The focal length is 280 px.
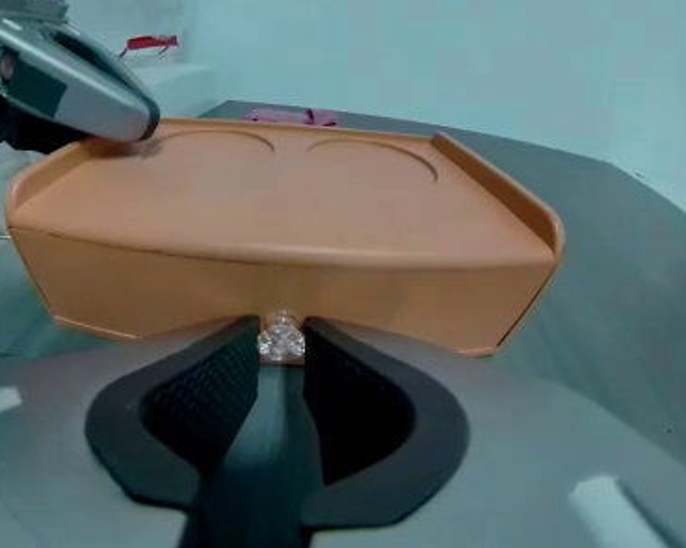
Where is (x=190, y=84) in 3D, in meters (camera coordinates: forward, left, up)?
(0.348, 0.252, 0.308)

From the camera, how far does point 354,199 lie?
0.125 meters

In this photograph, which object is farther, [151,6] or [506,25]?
[506,25]

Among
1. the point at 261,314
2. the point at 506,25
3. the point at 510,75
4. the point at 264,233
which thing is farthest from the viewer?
the point at 510,75

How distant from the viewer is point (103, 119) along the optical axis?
8.6 cm

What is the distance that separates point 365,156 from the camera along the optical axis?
0.503 feet

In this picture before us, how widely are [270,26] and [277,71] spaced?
104 millimetres

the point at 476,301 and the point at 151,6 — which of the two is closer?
the point at 476,301

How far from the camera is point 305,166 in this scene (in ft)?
0.442

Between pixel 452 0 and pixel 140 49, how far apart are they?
64.7cm

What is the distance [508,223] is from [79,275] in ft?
0.628

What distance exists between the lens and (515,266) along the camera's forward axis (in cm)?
11.4

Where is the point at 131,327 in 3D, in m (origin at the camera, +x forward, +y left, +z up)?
(0.118, 0.100, -0.033)

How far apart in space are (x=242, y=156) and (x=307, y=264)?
78 mm

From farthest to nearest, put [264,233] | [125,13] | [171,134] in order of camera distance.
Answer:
[125,13] → [171,134] → [264,233]

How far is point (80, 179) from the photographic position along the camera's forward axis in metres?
0.089

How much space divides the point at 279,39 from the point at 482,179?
1.903ft

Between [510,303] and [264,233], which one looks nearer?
[264,233]

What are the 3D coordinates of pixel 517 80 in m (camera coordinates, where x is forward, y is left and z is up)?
(0.551, -0.463, 0.436)

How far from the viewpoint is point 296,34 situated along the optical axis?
452 millimetres

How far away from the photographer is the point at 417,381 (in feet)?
0.258

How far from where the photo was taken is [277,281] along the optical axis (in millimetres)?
110
